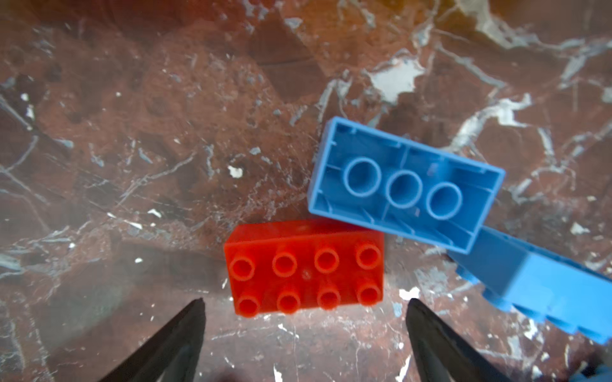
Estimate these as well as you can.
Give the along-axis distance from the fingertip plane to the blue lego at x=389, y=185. Around 0.8 centimetres.
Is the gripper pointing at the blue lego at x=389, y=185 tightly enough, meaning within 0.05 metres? No.
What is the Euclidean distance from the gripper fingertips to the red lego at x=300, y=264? Around 2.4 centimetres.
